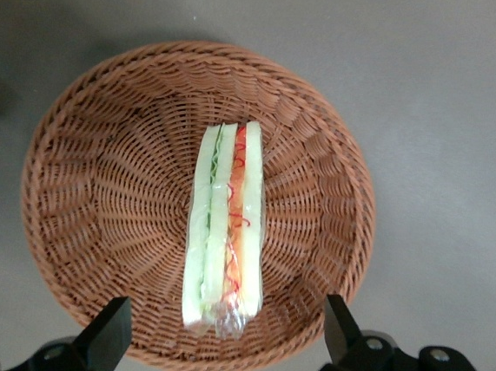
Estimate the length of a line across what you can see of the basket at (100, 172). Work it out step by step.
Real size ~ 28.0 cm
Edge pixels: (21, 205), (374, 205)
Apparent size = 374 - 21 = 353 px
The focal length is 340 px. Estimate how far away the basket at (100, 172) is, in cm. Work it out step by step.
Depth = focal length * real size / apparent size = 340 * 28.0 / 353 = 27.0 cm
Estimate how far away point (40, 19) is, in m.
0.290
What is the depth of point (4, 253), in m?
0.335
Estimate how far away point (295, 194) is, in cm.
30.7
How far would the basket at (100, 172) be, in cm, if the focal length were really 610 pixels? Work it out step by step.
Depth = focal length * real size / apparent size = 610 * 28.0 / 353 = 48.4 cm
